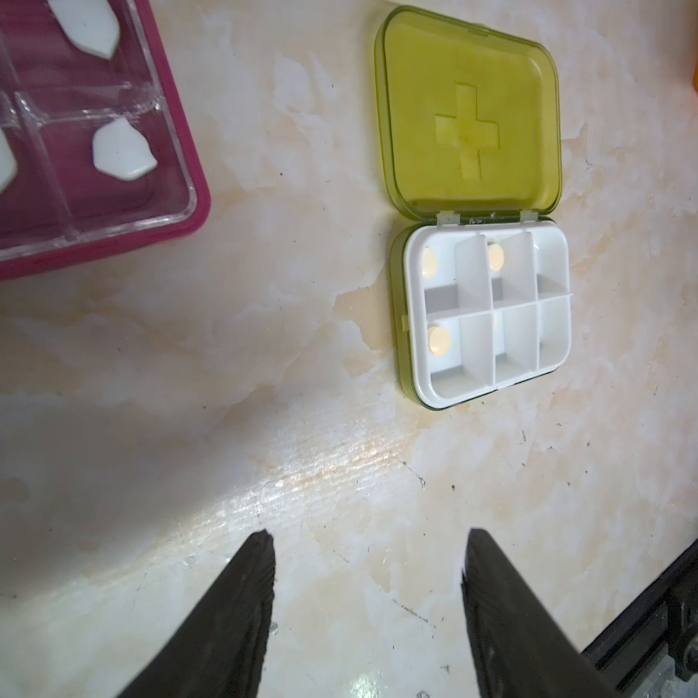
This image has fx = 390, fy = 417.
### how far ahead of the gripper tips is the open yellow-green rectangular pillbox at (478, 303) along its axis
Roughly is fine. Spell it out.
three inches

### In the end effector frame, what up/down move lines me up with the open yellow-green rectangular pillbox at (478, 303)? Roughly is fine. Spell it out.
one inch up

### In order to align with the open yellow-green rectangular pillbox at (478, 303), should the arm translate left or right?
right

